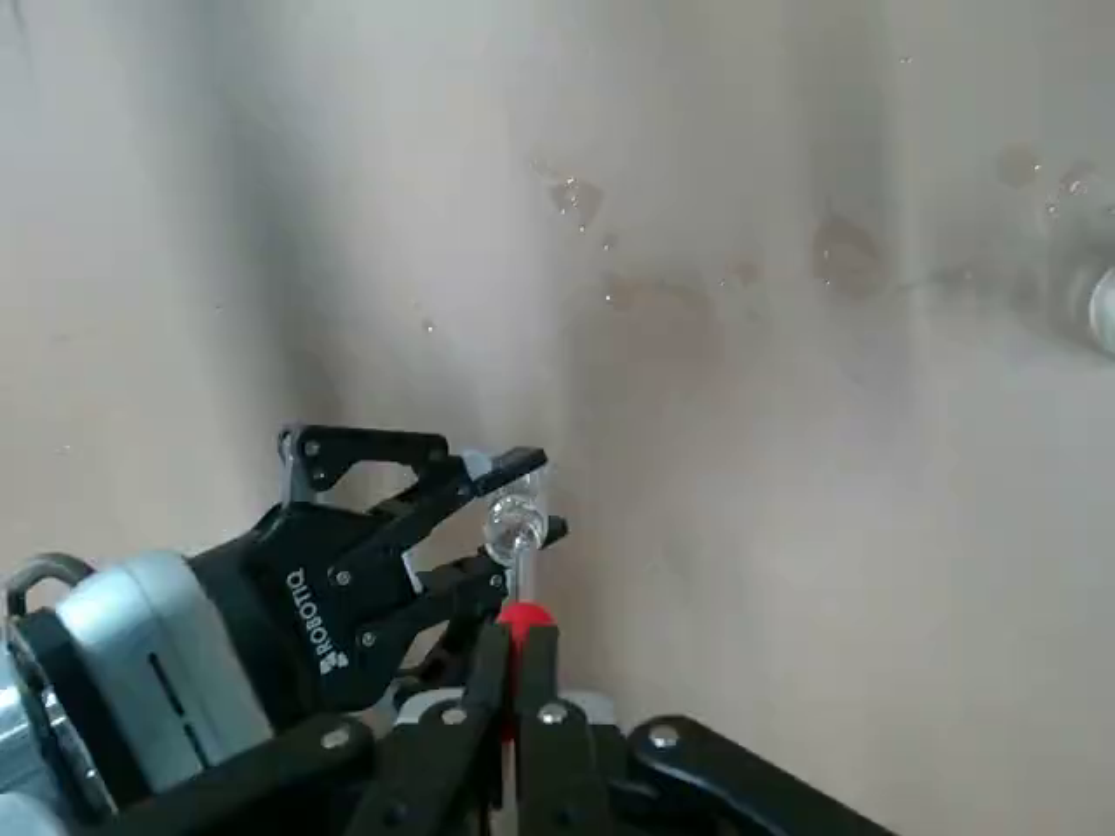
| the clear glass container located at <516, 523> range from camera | 25.0 cm. |
